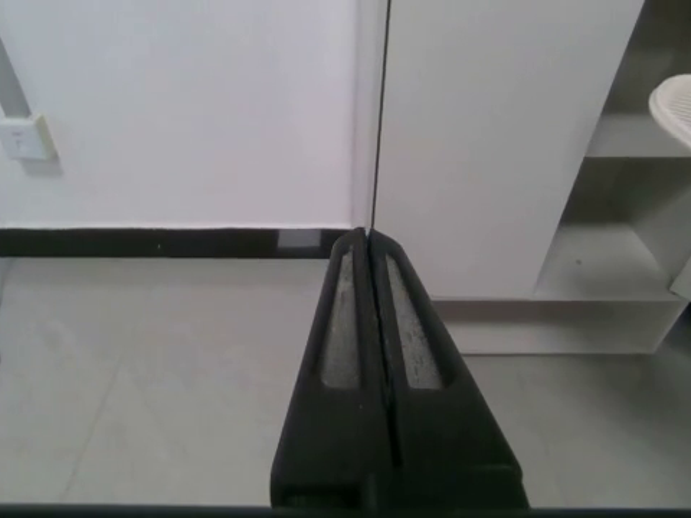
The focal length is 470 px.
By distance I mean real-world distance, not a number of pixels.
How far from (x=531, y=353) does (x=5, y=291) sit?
41.44 inches

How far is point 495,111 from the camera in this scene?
0.573 metres

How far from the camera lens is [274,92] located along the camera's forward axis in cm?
83.1

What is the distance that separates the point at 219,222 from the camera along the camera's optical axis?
986 mm

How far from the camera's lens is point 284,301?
0.946m

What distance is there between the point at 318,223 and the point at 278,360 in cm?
31.0

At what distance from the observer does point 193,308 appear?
921mm

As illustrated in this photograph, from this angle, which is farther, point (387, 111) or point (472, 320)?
point (472, 320)

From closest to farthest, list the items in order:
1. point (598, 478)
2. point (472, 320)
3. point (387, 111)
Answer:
point (387, 111) → point (598, 478) → point (472, 320)

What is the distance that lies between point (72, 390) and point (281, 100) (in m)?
0.623

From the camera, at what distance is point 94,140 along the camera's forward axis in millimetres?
862

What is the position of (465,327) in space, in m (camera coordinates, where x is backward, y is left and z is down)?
(-0.873, -0.219, 0.126)

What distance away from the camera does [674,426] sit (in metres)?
0.784

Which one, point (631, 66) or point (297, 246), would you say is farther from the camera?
point (297, 246)

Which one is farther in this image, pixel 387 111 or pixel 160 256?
pixel 160 256

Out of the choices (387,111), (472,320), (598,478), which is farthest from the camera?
(472,320)

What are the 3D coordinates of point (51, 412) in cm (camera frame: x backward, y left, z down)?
(-74.7, 48.8, 25.4)

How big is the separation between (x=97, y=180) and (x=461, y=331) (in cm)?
76.5

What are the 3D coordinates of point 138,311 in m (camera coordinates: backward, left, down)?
(-0.908, 0.410, 0.104)

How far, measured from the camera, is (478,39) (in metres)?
0.522

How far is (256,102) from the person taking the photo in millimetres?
840

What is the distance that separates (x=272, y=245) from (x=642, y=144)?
688 millimetres

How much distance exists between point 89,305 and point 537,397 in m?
0.861
